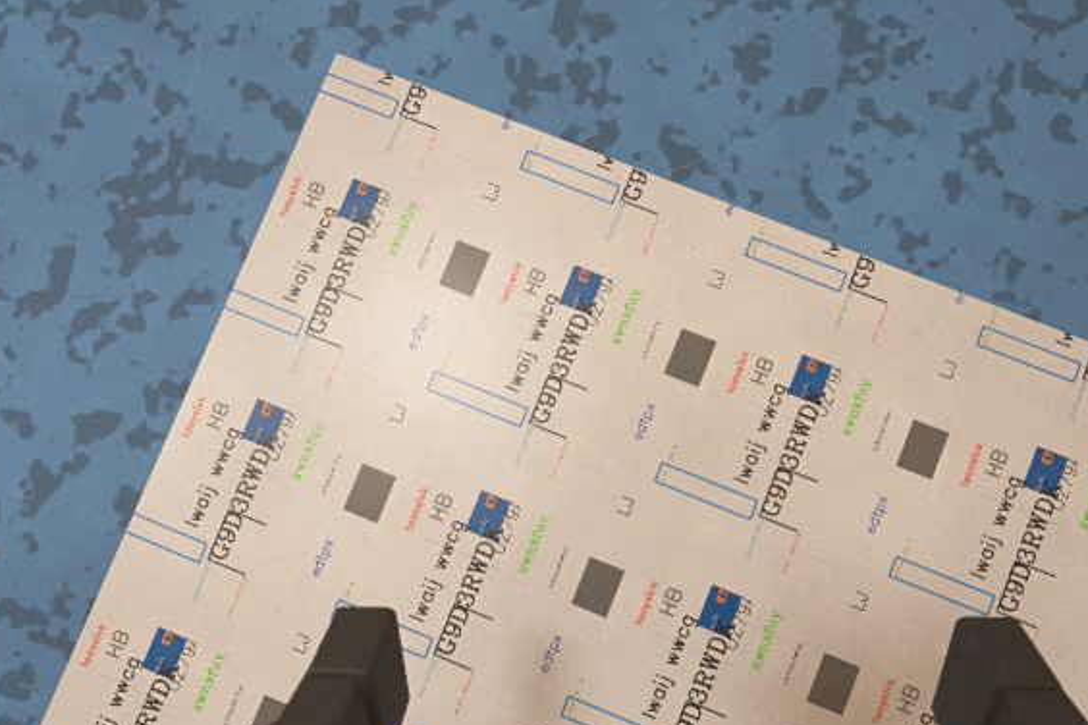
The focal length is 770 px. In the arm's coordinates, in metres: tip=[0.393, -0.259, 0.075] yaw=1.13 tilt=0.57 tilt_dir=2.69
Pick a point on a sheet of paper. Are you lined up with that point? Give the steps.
Sheet of paper: pixel (637, 535)
Going straight down, the gripper lands at: (648, 600)
Offset right in the picture ≈ -0.003 m
Offset up in the picture ≈ 0.018 m
Picture right, in the arm's axes = (cos(yaw), sin(yaw)) = (cos(1.13), sin(1.13)) = (0.427, 0.904)
Picture up, in the arm's axes = (-sin(yaw), cos(yaw)) = (-0.904, 0.427)
Move = offset right × picture right + offset up × picture up = -0.003 × (0.427, 0.904) + 0.018 × (-0.904, 0.427) = (-0.018, 0.005) m
New position = tip + move = (0.393, -0.259) + (-0.018, 0.005) = (0.375, -0.254) m
Distance to move = √((-0.018)² + 0.005²) = 0.019 m
Lined up (within 0.02 m)? 0.019 < 0.02, so yes
